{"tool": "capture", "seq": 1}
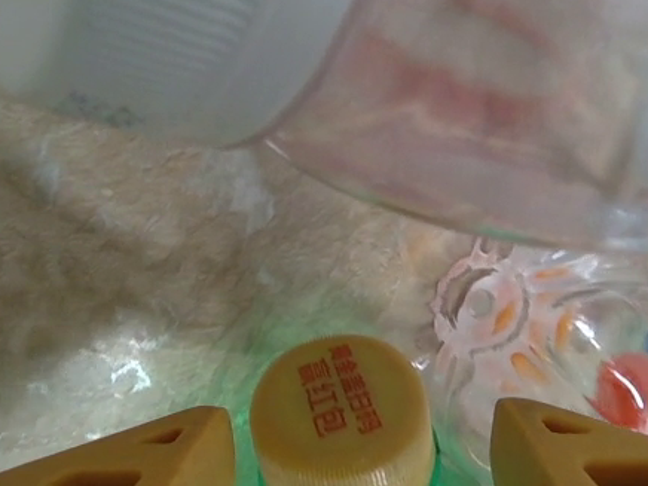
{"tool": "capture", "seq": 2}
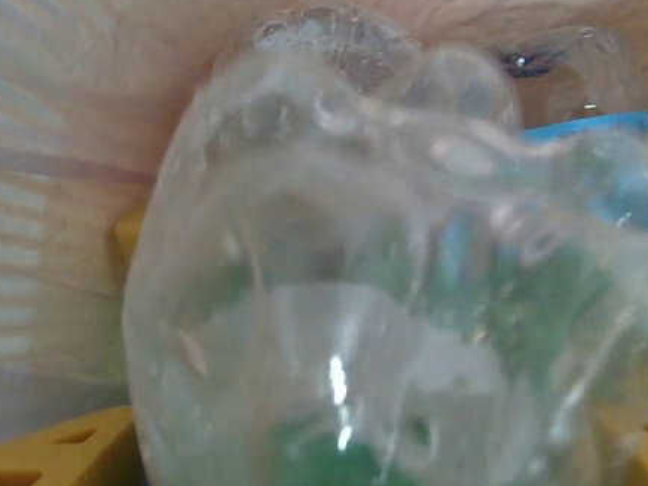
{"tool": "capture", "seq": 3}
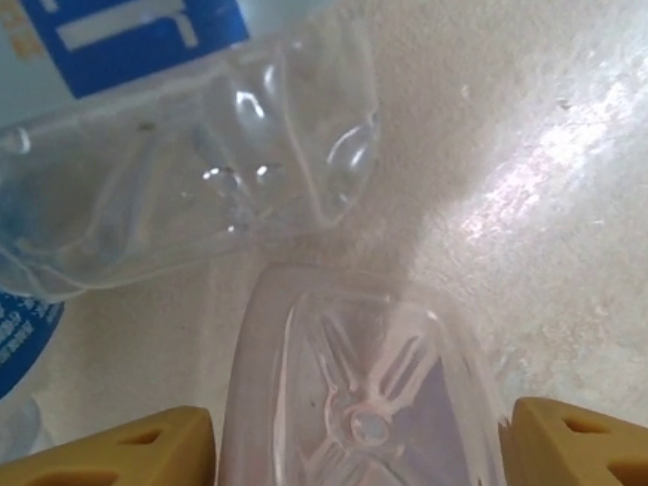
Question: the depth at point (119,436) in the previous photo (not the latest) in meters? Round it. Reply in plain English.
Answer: 0.08 m or so.

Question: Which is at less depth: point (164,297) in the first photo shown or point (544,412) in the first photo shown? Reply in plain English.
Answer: Point (544,412) in the first photo shown is closer to the camera.

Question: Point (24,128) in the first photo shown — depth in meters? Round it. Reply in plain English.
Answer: About 0.08 m from the camera.

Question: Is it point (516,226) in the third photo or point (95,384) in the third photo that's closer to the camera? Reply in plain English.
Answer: Point (516,226) in the third photo, by the look of it.

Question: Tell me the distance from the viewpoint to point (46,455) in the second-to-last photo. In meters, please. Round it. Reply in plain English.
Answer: 0.08 m, roughly.

